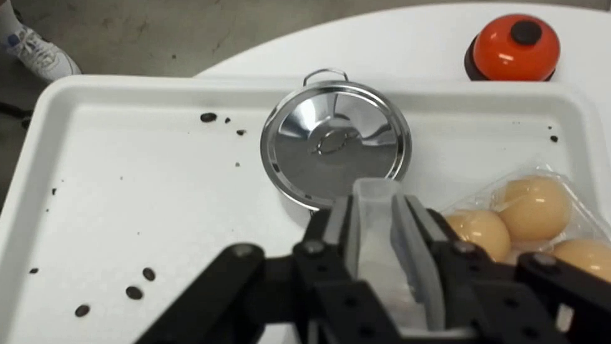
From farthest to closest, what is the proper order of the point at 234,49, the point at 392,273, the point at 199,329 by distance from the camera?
1. the point at 234,49
2. the point at 392,273
3. the point at 199,329

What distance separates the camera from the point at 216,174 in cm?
37.8

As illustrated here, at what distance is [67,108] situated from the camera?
39.8cm

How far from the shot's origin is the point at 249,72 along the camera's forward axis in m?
0.42

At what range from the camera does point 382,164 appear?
29.6 cm

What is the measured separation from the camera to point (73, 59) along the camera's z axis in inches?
54.42

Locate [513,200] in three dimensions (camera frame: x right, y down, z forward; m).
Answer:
(0.134, 0.019, 0.300)

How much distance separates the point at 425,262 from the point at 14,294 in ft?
1.12

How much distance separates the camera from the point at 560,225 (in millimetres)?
292

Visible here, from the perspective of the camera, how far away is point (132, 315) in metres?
0.34

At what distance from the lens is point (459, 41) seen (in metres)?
0.42

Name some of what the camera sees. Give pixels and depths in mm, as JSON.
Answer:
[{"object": "orange dome", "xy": [517, 49], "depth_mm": 373}]

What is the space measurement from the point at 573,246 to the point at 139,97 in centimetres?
34.6

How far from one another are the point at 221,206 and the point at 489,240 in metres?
0.20

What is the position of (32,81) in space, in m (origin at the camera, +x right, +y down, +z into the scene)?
(-0.828, -0.274, 1.356)

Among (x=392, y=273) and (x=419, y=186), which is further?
(x=419, y=186)

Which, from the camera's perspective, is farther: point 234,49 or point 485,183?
point 234,49

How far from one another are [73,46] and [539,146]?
142.1 centimetres
